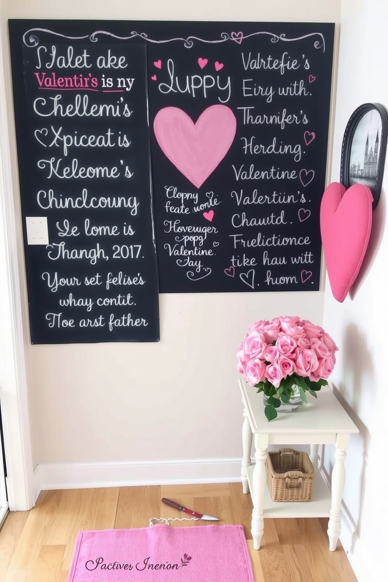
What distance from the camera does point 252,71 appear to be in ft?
6.55

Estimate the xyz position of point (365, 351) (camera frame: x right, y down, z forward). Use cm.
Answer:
(64, 22, 179)

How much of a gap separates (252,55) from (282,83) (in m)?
0.17

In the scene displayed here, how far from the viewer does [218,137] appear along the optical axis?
2.04 m

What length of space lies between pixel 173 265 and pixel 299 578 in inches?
52.2

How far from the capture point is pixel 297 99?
2.03m

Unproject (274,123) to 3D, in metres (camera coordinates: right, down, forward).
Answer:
(0.34, -0.71, 2.05)

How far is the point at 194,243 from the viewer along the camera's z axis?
2133mm

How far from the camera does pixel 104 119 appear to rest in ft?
6.60

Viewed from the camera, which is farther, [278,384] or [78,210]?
[78,210]

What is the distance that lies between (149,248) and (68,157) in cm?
51

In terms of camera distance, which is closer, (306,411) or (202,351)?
(306,411)

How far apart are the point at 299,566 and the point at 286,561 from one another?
0.05m

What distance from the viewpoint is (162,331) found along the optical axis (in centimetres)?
221

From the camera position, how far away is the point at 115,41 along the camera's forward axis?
1.95 m

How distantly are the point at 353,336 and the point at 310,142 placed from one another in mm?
841

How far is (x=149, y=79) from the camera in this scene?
198 cm

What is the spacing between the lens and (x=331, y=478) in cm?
190

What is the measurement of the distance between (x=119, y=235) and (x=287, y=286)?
79 centimetres

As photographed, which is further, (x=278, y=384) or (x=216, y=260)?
(x=216, y=260)

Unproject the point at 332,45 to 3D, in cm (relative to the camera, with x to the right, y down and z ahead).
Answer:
(57, -101, 198)
